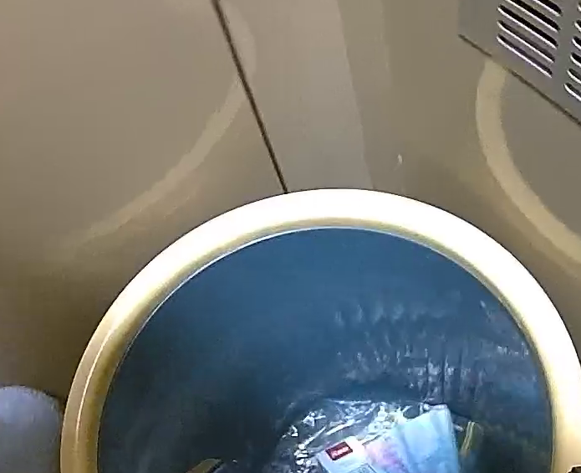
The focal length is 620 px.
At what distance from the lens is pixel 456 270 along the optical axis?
357mm

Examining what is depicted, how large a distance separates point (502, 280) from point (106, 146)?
23.2 cm

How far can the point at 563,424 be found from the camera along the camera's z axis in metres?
0.279

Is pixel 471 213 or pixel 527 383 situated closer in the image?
pixel 527 383

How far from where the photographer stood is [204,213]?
424 millimetres

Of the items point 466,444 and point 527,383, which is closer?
point 527,383

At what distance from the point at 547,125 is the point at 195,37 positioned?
0.188 meters

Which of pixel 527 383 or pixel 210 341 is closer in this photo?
pixel 527 383

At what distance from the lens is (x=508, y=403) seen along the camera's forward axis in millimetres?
397

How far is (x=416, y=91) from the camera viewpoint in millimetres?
351

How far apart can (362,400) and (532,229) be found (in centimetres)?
28.8

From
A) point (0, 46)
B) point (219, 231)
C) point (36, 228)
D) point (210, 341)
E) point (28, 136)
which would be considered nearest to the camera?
point (0, 46)

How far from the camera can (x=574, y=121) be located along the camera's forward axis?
0.239 metres

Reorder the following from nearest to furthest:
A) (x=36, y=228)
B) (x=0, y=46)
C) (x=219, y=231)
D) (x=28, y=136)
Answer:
(x=0, y=46) → (x=28, y=136) → (x=36, y=228) → (x=219, y=231)

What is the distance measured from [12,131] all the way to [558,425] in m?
0.314

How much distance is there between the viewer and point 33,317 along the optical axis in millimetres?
385

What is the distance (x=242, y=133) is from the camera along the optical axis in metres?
0.397

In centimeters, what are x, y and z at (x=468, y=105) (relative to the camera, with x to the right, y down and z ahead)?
(8.9, -6.9, 31.0)

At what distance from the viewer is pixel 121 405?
37.4 cm

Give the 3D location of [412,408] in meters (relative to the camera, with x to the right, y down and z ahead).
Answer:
(0.107, 0.152, 0.536)

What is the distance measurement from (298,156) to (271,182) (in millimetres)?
26

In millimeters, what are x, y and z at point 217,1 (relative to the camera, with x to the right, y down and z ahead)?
(-42, -126, 322)
